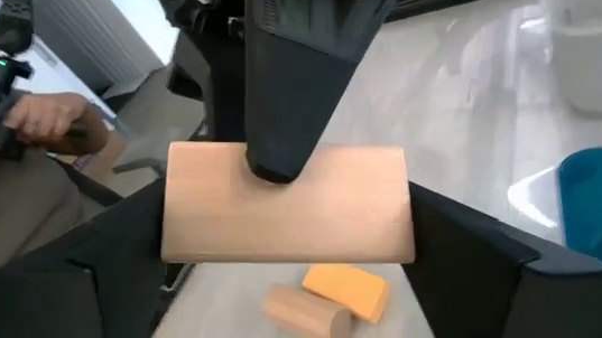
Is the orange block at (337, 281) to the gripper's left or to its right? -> right
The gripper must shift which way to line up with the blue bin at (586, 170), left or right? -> right
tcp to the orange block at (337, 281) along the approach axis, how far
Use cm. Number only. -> 12.0
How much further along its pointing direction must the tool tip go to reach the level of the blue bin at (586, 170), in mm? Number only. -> 78
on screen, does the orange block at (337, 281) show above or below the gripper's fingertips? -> below
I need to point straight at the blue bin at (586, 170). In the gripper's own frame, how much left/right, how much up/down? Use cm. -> right by 16.8 / down by 3.1
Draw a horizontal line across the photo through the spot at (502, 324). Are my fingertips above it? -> yes
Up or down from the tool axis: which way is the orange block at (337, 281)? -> down
